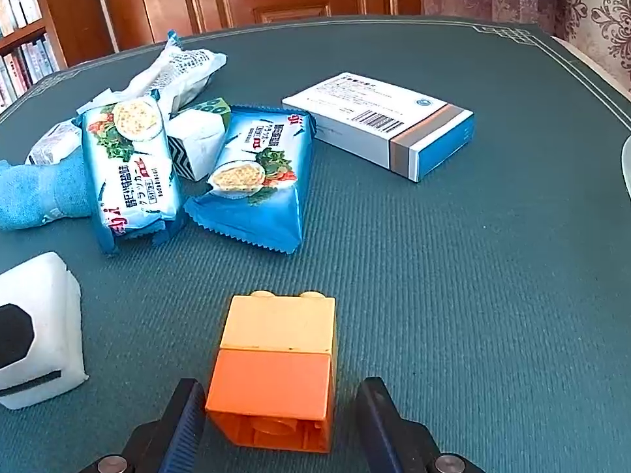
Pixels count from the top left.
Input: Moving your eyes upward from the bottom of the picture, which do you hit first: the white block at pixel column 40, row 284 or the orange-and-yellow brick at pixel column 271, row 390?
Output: the orange-and-yellow brick
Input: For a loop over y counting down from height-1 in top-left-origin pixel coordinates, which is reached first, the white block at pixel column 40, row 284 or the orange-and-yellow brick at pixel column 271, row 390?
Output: the orange-and-yellow brick
